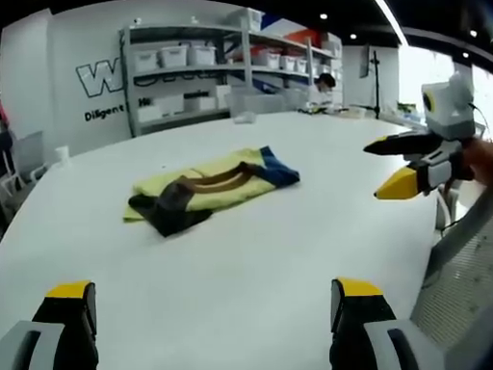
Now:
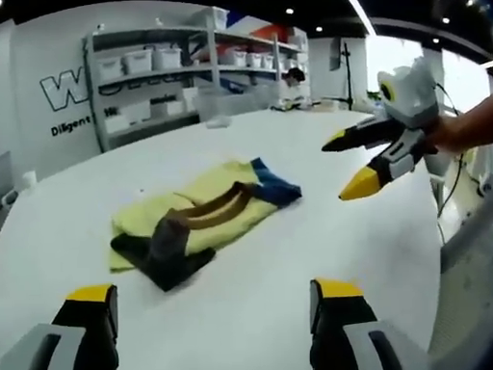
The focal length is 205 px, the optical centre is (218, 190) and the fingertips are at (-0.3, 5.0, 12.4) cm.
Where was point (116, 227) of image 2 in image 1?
[135, 190]
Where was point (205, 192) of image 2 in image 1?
[215, 168]
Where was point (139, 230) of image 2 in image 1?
[153, 191]
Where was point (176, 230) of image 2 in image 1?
[182, 191]
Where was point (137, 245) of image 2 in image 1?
[148, 202]
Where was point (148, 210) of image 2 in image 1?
[165, 179]
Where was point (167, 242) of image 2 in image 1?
[172, 197]
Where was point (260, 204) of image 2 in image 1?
[260, 182]
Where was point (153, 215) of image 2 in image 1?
[167, 181]
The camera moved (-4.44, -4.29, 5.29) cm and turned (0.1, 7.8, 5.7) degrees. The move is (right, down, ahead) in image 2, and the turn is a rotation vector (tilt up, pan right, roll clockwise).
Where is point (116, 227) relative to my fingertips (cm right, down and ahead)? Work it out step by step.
Match in image 1: (135, 190)
Lens distortion: too large to triangulate
Depth ≈ 31.0 cm
Right of the camera ≈ -17.0 cm
Down from the camera ≈ 6.3 cm
From the fingertips = (right, down, depth) − fingertips = (-17.0, 6.3, 31.0) − (-0.3, 5.0, 12.4) = (-16.7, 1.3, 18.6) cm
Would closing now pinch that exact spot? no
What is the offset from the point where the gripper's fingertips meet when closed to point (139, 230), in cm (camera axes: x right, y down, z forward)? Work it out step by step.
Match in image 1: (153, 191)
Lens distortion: too large to triangulate
Depth ≈ 29.2 cm
Right of the camera ≈ -12.0 cm
Down from the camera ≈ 6.1 cm
From the fingertips = (right, down, depth) − fingertips = (-12.0, 6.1, 29.2) − (-0.3, 5.0, 12.4) = (-11.7, 1.1, 16.8) cm
Would closing now pinch that exact spot? no
